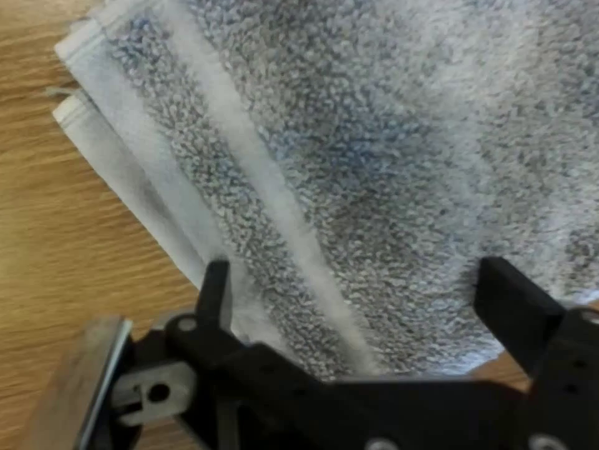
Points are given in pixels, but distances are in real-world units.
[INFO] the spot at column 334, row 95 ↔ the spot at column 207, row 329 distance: 8.2 centimeters
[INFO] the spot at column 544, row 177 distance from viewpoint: 15.8 centimeters
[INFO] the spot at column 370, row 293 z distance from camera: 17.0 centimeters
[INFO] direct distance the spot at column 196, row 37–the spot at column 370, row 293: 10.5 centimeters
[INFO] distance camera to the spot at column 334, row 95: 14.5 centimeters
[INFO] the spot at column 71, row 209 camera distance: 15.7 centimeters
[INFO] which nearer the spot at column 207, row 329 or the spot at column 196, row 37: The spot at column 207, row 329
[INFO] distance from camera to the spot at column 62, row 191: 15.4 centimeters
